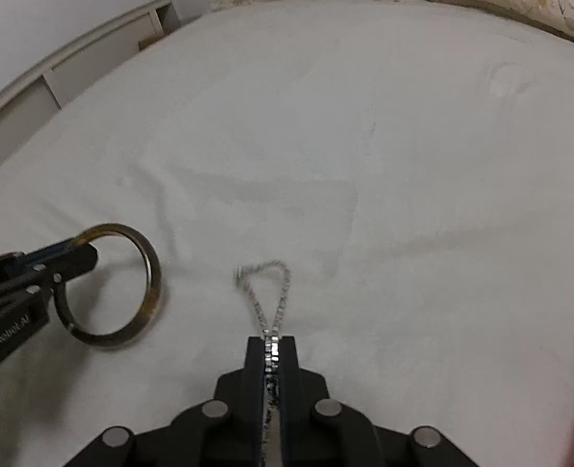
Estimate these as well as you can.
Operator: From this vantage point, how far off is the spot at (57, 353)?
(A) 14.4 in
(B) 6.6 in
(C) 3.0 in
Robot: B
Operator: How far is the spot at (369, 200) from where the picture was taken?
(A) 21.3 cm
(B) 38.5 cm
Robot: A
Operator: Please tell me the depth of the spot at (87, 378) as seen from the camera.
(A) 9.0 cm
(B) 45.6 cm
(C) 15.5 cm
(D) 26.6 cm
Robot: C
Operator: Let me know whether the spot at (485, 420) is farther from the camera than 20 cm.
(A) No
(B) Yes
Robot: A
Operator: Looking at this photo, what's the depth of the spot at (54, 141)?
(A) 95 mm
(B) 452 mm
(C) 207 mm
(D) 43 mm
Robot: B
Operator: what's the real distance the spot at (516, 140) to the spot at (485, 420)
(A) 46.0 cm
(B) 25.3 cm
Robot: B
